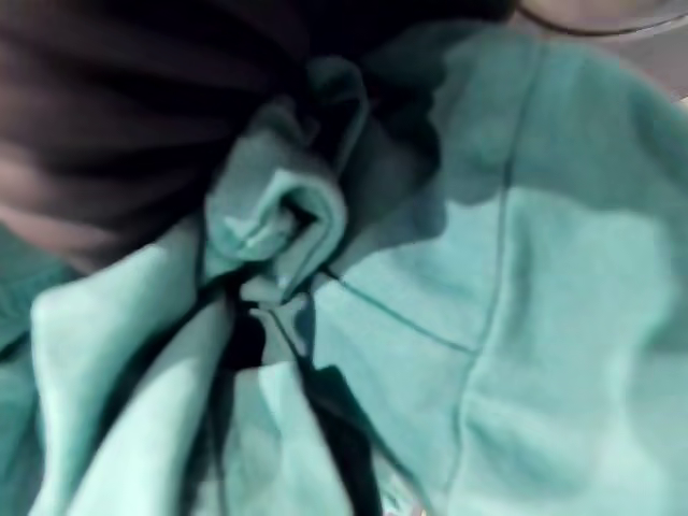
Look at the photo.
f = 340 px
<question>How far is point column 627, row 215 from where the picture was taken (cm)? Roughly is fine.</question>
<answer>8 cm.</answer>
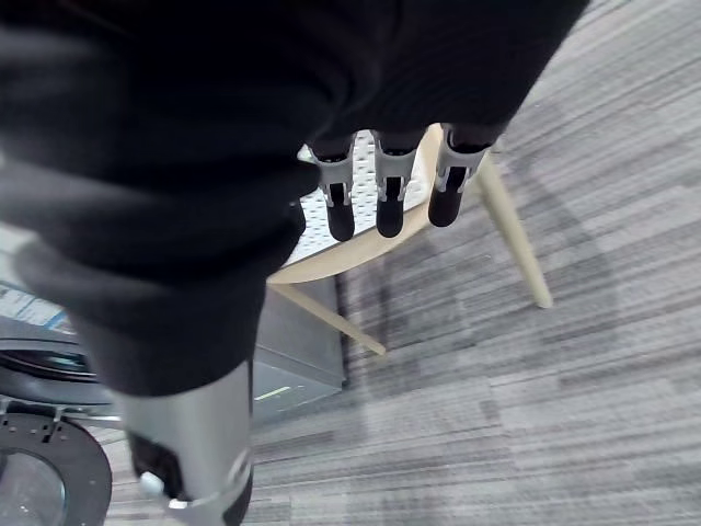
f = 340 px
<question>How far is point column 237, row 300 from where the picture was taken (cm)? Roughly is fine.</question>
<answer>6 cm.</answer>
